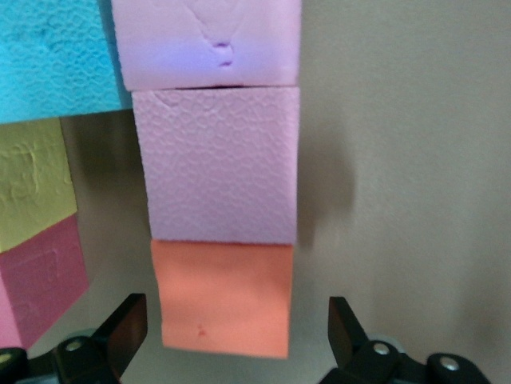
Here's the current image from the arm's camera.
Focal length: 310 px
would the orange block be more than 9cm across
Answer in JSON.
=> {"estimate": false}
